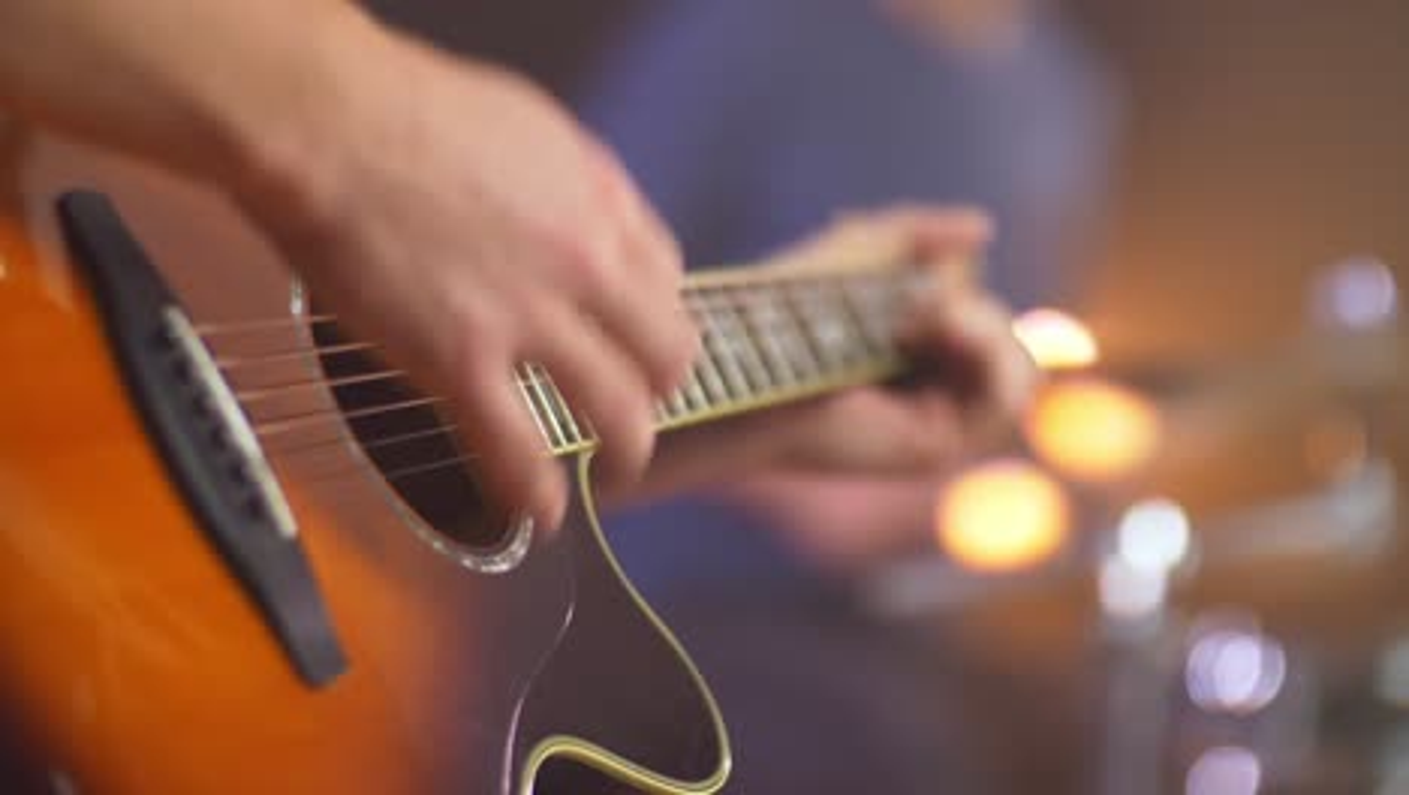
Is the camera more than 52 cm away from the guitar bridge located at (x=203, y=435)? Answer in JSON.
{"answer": true}

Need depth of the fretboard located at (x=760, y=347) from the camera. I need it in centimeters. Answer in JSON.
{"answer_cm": 95}

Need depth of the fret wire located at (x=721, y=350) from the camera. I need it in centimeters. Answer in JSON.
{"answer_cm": 91}

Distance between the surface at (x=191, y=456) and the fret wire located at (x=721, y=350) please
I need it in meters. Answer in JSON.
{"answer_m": 0.28}

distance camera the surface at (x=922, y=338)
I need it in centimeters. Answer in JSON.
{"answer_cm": 111}

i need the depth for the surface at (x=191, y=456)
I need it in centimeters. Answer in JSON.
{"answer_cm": 67}

